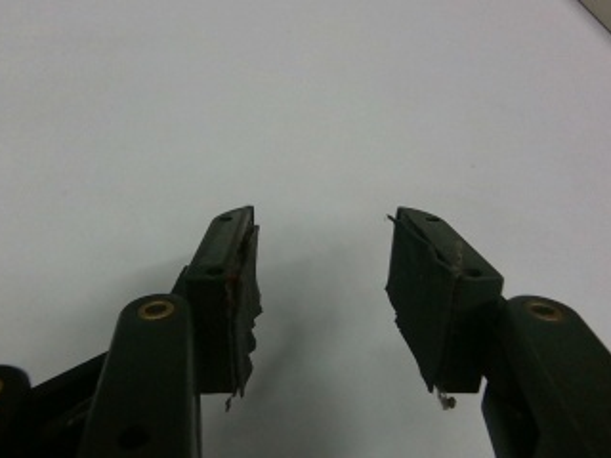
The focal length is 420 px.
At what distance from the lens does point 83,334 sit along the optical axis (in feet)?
0.409

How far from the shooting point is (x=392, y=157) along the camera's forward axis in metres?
0.180

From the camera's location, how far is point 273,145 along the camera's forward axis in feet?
0.575

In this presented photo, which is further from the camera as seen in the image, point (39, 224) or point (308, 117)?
point (308, 117)

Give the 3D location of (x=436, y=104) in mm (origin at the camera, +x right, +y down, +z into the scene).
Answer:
(62, -60, 201)

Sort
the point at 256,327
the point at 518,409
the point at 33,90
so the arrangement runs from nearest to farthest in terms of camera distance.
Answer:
the point at 518,409, the point at 256,327, the point at 33,90

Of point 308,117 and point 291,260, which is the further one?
point 308,117

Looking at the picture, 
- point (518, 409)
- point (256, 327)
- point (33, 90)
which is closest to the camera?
point (518, 409)

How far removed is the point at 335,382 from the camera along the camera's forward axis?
12.8cm

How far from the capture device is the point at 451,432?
125mm

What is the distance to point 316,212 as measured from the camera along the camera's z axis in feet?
0.526

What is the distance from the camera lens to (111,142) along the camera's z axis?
166 mm

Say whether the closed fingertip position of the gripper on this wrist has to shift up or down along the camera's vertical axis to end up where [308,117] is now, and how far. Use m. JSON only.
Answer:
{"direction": "up", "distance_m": 0.058}

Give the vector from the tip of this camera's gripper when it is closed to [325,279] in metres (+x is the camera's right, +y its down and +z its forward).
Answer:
(0.003, 0.010, 0.032)

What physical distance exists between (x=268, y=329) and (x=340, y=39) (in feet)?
0.529

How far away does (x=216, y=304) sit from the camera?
0.244ft

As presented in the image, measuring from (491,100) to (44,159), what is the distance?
0.204m

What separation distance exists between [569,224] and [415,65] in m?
0.106

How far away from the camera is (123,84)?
0.600 feet

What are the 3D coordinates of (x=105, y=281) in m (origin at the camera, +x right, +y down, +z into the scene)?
(-0.067, 0.018, 0.135)

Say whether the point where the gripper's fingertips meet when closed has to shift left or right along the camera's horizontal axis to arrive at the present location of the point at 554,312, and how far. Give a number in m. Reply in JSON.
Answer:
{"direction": "right", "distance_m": 0.037}

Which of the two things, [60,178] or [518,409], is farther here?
[60,178]

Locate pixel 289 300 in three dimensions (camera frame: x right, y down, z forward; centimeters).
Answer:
(-0.6, 2.4, 14.0)

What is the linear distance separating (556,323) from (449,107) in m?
0.156

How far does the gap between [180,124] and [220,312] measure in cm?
12.3

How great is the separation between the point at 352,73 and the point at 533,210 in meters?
0.104

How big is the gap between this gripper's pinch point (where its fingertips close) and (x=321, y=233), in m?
0.042
